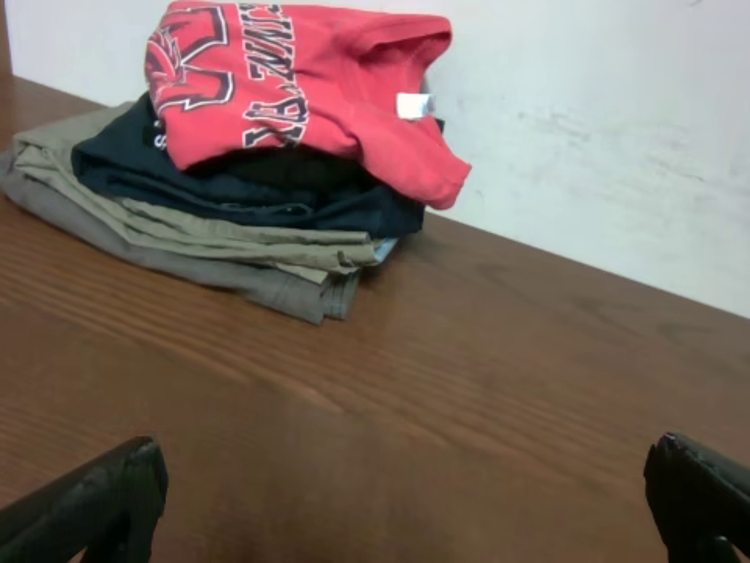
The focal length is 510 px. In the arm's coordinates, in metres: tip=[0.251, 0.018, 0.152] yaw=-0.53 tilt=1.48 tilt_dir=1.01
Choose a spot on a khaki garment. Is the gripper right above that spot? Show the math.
Khaki garment: at (172, 235)
Going straight down, the gripper lands: below the image
Offset right in the image ≈ -0.141 m
Offset up in the image ≈ 0.278 m
Image right, in the arm's axes = (cos(yaw), sin(yaw)) = (cos(-0.53), sin(-0.53)) = (0.863, -0.506)
Image up, in the arm's axes = (-sin(yaw), cos(yaw)) = (0.506, 0.863)
Move = offset right * image right + offset up * image up = -0.141 * (0.863, -0.506) + 0.278 * (0.506, 0.863) = (0.019, 0.311) m
Target = tip + move = (0.251, 0.018) + (0.019, 0.311) = (0.270, 0.329) m
Length of the move = sqrt(0.019^2 + 0.311^2) = 0.312 m
Lined up (within 0.02 m)? 0.312 >= 0.02, so no
